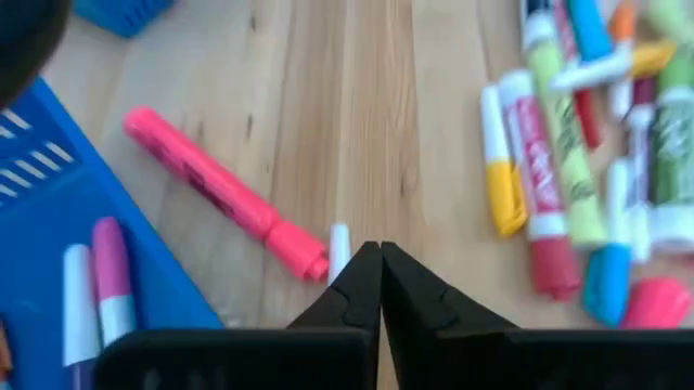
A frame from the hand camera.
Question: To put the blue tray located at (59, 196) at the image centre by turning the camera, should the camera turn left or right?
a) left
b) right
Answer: a

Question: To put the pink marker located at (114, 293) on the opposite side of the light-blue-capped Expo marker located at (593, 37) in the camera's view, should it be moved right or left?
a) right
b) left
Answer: a

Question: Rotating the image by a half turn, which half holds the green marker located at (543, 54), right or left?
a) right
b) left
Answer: b

